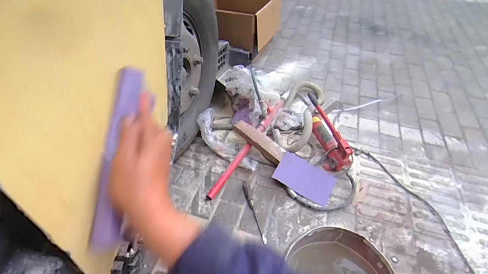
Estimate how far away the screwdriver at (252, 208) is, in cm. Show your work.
Edge pixels: (244, 180), (264, 245)
Real size across the line of sight ≈ 24.8 cm
Size in the image = sqrt((264 - 244)^2 + (245 - 180)^2) = 68 px
Focal length ≈ 270 px
Distance = focal length * real size / size in the image = 270 * 24.8 / 68 = 98.5 cm
